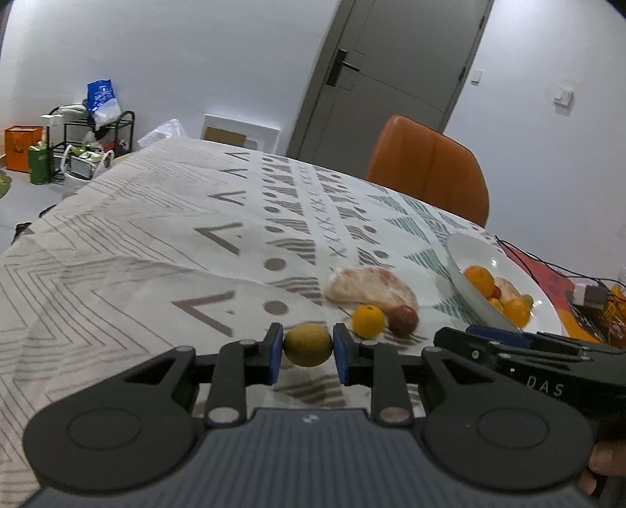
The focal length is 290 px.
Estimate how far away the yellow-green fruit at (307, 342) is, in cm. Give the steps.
Real size ≈ 2.2 cm
Endpoints: (307, 322), (307, 367)
Size in the image = 367 − 322 = 45 px
Distance from the camera = focal length × real size / size in the image = 290 × 2.2 / 45 = 14.2 cm
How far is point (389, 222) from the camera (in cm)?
40.0
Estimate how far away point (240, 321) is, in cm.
18.8
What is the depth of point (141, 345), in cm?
14.3
